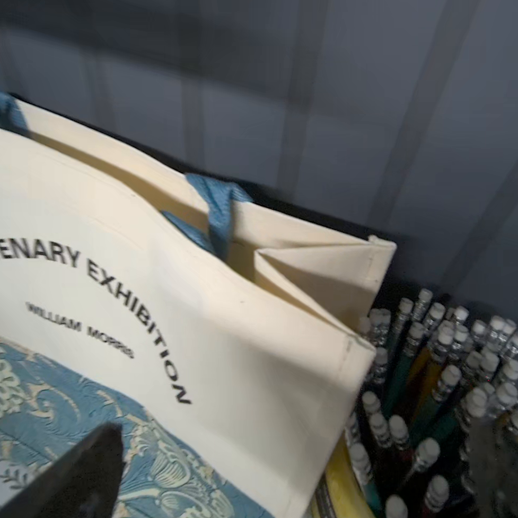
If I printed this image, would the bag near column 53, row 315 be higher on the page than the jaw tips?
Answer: Yes.
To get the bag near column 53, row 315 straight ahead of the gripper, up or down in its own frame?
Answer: Move down.
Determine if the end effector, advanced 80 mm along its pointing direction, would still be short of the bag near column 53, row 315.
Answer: Yes.
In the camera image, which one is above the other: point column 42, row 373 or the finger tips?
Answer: In the camera image, point column 42, row 373 is above the finger tips.
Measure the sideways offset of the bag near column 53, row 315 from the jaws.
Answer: Probably 15.6 cm left.
